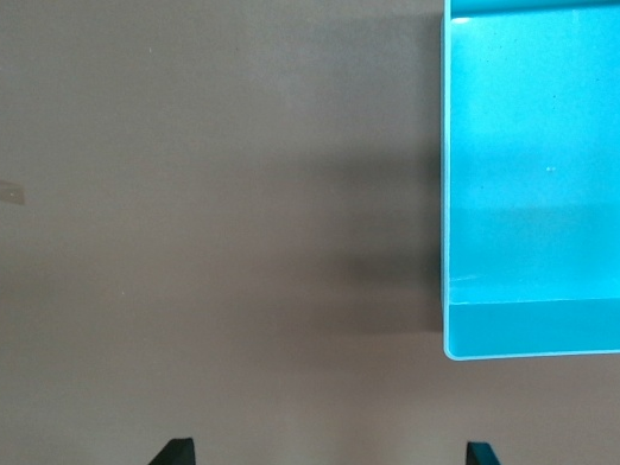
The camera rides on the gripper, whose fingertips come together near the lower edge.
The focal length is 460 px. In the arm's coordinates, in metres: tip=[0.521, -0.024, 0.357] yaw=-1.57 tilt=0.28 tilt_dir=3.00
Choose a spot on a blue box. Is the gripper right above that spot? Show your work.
Blue box: pixel (593, 133)
Going straight down, the gripper lands at: (364, 214)
Offset right in the image ≈ 0.230 m
Offset up in the image ≈ 0.083 m
Image right, in the arm's axes = (cos(yaw), sin(yaw)) = (cos(-1.57), sin(-1.57)) = (0.001, -1.000)
Image up, in the arm's axes = (-sin(yaw), cos(yaw)) = (1.000, 0.001)
Move = offset right × image right + offset up × image up = 0.230 × (0.001, -1.000) + 0.083 × (1.000, 0.001) = (0.083, -0.230) m
Goal = tip + move = (0.521, -0.024) + (0.083, -0.230) = (0.604, -0.254) m
Length of the move = √(0.083² + (-0.230)²) = 0.245 m
Lined up (within 0.02 m)? 0.245 ≥ 0.02, so no
